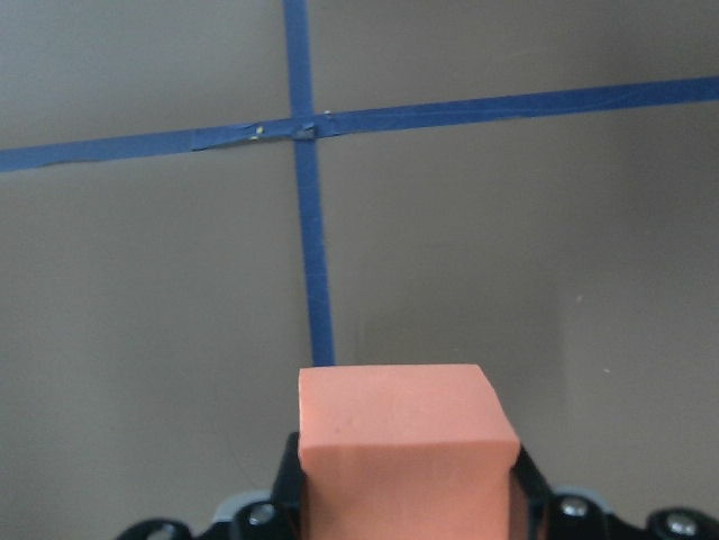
Guess how far the point at column 202, row 296 is from the lens. Answer: 23.1 centimetres
Could you check if the point at column 273, row 450 is closer to the camera than 31 centimetres? Answer: yep
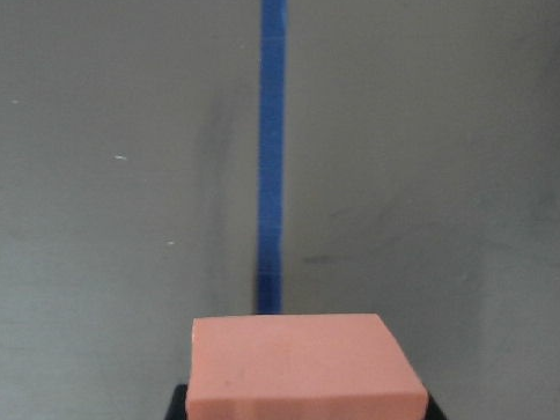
Guess how far the point at column 256, row 417 is from the lens. Answer: 12.4 centimetres
Could you check if the point at column 201, row 120 is closer to the camera than 44 centimetres? Answer: yep
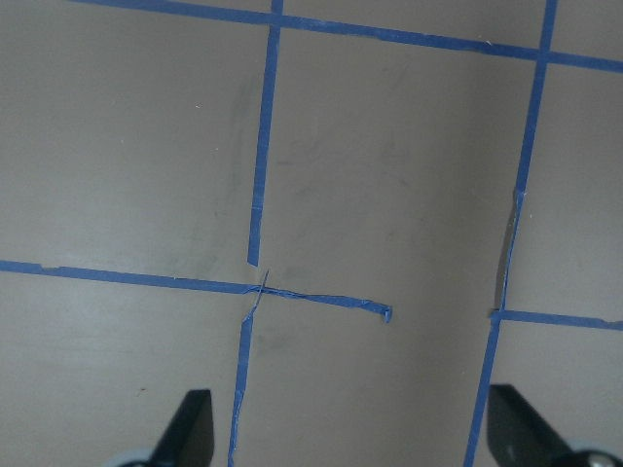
Guess how far the point at column 37, row 82 is from the lens. Answer: 38.3 centimetres
Could you check if the point at column 486, row 204 is closer to the camera than 30 centimetres? Answer: nope
